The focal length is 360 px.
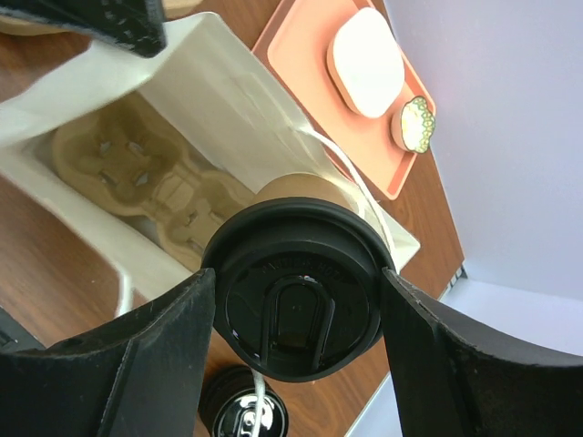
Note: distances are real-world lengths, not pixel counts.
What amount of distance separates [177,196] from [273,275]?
27.4 centimetres

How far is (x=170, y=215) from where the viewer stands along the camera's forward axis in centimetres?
38.2

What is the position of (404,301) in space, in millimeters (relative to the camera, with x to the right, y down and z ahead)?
(32, 24, 108)

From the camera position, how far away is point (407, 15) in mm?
621

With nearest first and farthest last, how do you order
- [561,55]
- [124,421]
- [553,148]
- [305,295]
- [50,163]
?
[124,421] < [305,295] < [50,163] < [561,55] < [553,148]

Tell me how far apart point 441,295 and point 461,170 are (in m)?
0.301

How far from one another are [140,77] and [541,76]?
61.5 cm

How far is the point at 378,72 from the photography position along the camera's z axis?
557 mm

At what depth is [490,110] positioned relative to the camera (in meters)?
0.628

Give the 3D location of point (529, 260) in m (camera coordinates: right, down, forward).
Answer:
(0.497, 0.079, 0.763)

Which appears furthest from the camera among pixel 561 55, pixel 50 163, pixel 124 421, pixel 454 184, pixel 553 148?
pixel 454 184

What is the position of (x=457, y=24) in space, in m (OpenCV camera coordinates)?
(0.260, -0.327, 0.579)

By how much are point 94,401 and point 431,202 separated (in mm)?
780

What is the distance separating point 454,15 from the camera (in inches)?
22.58

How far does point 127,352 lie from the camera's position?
73 mm

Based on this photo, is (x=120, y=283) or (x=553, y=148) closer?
(x=120, y=283)

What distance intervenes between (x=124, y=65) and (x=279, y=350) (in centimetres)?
13.8

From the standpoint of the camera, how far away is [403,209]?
70.8 centimetres

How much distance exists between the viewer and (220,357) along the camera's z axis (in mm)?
477

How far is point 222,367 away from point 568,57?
0.656 metres

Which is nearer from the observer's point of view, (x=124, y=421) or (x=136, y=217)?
(x=124, y=421)

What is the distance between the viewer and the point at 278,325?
0.154m
